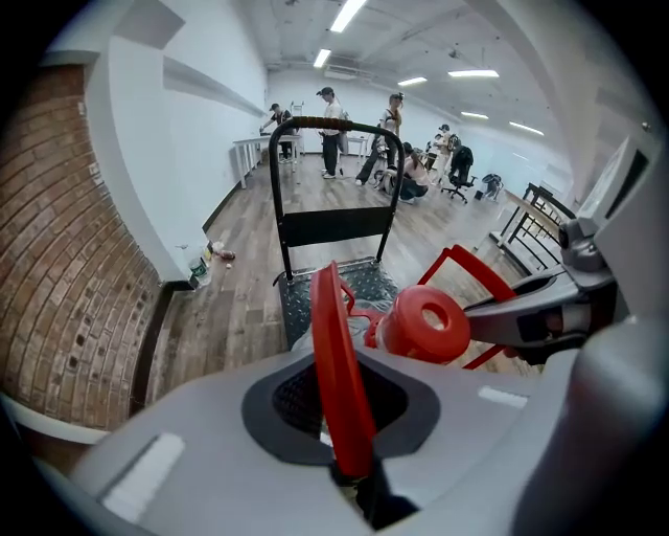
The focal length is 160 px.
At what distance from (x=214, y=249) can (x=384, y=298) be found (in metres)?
1.259

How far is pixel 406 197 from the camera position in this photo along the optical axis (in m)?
2.057

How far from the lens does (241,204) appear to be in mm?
1719

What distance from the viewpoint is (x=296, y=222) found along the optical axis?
1.759 ft

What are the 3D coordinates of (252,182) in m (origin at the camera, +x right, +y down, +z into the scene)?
(-1.381, -1.470, 2.343)

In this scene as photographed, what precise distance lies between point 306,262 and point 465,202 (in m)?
3.844

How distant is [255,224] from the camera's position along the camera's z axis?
1406 mm

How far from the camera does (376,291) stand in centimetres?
74.8

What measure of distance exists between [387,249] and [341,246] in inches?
15.37

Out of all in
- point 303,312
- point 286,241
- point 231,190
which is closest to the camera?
point 286,241

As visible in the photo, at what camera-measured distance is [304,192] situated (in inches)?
82.15

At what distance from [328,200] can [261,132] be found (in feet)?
10.618

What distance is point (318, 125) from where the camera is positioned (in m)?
0.375

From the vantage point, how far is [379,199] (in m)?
2.124

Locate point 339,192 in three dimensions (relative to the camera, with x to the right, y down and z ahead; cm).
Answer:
(9.5, -111.9, 218.0)

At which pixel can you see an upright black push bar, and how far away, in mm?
(336, 124), 385 mm

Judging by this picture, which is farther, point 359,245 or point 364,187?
point 364,187
